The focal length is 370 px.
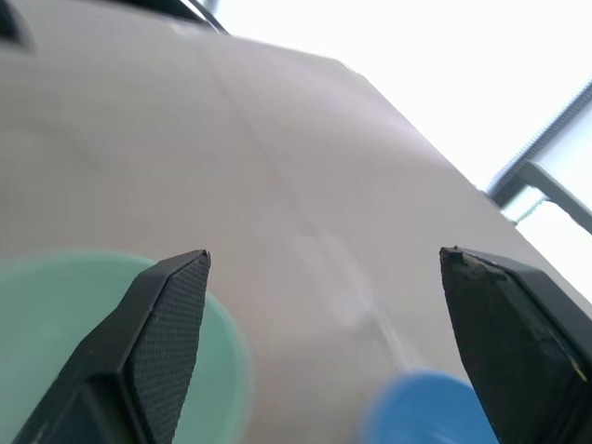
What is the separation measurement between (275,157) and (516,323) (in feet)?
1.22

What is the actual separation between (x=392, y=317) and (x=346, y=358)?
0.229 ft

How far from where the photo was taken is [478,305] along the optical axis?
0.268 ft

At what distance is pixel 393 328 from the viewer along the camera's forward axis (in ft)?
1.05

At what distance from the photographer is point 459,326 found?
91 mm

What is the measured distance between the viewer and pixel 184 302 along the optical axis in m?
0.08

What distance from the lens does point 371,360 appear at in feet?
0.94

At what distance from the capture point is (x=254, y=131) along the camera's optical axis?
17.45 inches

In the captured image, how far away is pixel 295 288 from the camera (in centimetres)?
30.6

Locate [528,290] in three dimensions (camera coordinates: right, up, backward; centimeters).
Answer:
(4.5, -1.3, -7.1)

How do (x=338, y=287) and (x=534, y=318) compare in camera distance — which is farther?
(x=338, y=287)

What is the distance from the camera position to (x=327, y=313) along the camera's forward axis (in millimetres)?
302

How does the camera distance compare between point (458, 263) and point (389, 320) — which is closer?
point (458, 263)

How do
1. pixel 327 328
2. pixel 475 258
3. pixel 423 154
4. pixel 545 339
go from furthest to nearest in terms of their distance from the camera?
pixel 423 154
pixel 327 328
pixel 475 258
pixel 545 339

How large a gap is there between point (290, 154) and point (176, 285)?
373 millimetres

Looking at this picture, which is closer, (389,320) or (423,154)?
(389,320)

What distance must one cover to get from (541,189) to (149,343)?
3.029ft

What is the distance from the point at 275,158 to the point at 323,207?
0.08 metres

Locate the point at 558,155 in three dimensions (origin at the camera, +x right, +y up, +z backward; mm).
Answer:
(554, 140, -775)

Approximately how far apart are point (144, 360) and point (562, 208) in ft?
3.09

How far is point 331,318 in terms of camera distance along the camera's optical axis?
0.30 m

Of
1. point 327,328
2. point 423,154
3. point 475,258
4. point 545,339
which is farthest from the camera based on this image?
point 423,154

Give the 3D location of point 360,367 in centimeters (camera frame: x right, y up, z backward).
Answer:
(4.9, -11.1, -27.9)
